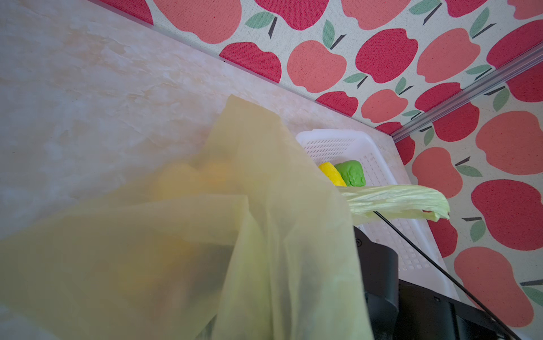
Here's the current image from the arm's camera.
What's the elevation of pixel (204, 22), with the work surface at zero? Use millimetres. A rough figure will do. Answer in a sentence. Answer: Its height is 39 millimetres.
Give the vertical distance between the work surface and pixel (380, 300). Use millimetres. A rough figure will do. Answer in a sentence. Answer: Its height is 220 millimetres.
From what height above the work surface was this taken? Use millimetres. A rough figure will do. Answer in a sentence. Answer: The camera is at 307 millimetres.
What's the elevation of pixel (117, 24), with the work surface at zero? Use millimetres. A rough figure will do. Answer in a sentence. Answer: Its height is 0 millimetres.
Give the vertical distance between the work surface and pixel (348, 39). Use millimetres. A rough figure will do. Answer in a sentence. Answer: It's 166 millimetres up.
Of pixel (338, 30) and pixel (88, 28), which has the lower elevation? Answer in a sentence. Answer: It's pixel (88, 28).
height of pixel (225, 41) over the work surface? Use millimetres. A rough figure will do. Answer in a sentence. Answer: Its height is 21 millimetres.
